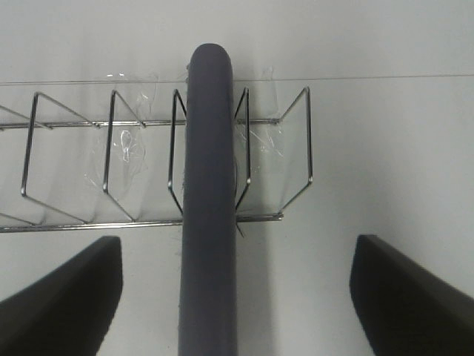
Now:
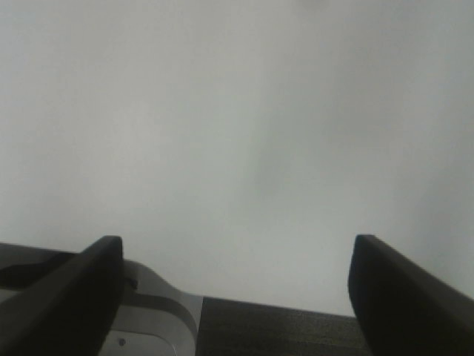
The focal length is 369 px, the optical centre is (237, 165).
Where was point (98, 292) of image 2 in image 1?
on the gripper
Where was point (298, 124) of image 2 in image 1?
out of view
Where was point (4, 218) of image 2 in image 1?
out of view
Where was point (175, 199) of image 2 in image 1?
out of view
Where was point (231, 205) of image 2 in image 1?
out of view
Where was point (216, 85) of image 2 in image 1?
out of view
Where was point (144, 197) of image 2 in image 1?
out of view
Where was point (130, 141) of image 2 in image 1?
out of view
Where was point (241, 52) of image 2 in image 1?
out of view
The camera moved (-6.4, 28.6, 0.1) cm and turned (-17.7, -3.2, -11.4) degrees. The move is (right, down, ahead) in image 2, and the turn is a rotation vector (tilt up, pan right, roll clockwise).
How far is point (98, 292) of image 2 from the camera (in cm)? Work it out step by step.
In image 1: it moves with the camera, so can't triangulate
Depth ≈ 9.9 cm
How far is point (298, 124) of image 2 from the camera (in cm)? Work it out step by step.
In image 1: out of view, so can't triangulate
Depth ≈ 32.1 cm
